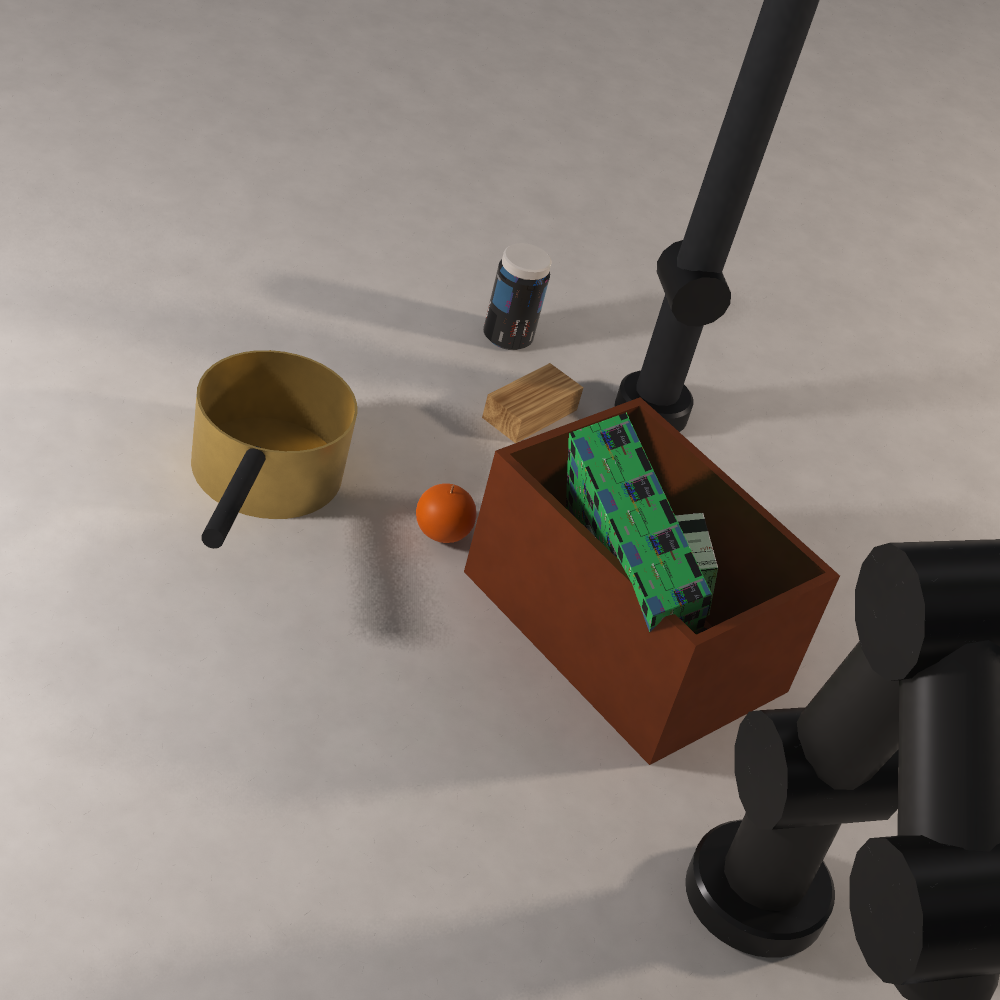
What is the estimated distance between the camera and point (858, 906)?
132.9cm

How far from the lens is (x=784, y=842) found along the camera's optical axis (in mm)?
1597

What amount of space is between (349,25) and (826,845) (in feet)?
5.396

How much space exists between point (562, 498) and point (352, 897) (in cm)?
53.1

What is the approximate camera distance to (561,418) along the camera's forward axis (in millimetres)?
2184

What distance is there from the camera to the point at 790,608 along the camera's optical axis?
1.780m

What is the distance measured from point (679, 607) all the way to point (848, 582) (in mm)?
423

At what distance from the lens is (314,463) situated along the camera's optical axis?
192.1 cm

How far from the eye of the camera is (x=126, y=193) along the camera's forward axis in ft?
7.709

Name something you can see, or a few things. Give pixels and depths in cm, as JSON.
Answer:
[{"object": "pot", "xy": [269, 419], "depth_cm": 207.0}, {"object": "block", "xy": [532, 402], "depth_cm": 213.8}]

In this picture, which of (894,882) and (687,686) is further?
(687,686)

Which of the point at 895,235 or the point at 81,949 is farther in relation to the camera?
the point at 895,235

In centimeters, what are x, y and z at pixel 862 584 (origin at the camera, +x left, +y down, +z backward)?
(-27.3, 6.4, -139.6)

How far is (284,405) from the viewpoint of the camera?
206.0 cm

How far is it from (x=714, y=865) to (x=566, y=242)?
104.3 cm

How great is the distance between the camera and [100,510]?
1.915 m

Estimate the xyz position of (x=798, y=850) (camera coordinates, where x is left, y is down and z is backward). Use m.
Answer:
(-0.258, 0.303, -1.600)

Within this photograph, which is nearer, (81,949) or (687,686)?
(81,949)
